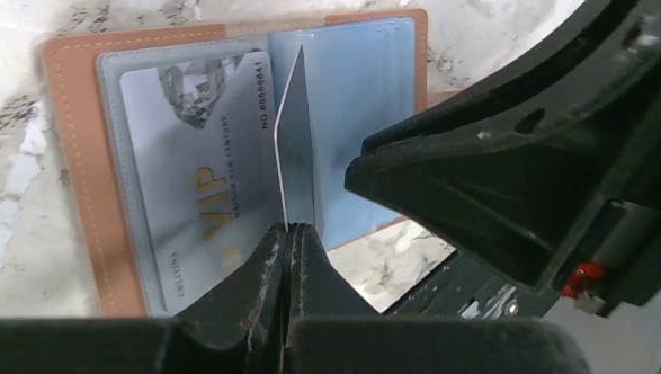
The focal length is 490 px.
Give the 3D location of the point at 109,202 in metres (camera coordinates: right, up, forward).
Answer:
(-0.072, -0.005, 0.156)

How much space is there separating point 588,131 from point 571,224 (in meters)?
0.032

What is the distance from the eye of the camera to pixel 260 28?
0.178 metres

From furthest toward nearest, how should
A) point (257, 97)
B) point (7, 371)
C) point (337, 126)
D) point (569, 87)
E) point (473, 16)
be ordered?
point (473, 16) → point (337, 126) → point (257, 97) → point (569, 87) → point (7, 371)

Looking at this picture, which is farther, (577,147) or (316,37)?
(316,37)

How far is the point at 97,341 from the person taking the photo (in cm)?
3.3

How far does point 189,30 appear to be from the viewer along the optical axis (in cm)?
15.8

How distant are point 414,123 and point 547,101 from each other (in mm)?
56

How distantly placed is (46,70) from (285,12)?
0.086 m

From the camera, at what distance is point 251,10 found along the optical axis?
0.174m

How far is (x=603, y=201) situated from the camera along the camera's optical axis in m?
0.134

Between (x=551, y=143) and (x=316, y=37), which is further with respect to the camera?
(x=316, y=37)

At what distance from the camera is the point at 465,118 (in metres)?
0.171

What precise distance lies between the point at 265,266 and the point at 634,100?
9.5 centimetres

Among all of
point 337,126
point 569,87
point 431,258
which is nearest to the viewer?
point 569,87

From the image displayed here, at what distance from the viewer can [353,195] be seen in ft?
0.719

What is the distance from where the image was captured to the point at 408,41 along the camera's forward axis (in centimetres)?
21.5

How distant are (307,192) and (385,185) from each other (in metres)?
0.036

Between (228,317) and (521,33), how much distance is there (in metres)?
0.264

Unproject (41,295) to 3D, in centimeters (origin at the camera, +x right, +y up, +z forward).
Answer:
(-9.4, -3.5, 15.5)

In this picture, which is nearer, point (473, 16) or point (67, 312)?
point (67, 312)

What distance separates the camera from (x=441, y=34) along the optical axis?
23.9 cm

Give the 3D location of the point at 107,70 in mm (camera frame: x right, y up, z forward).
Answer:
(-67, 35, 142)
